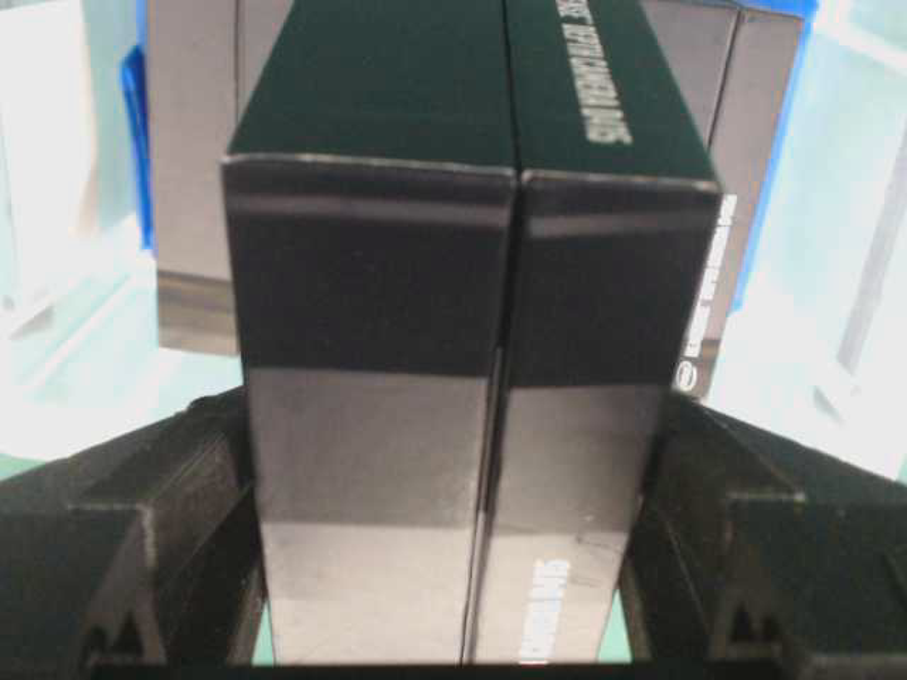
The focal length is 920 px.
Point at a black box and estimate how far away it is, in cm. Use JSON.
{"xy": [370, 180], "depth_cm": 9.5}
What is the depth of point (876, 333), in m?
0.326
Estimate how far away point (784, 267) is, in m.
0.404
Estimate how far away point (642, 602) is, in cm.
12.4
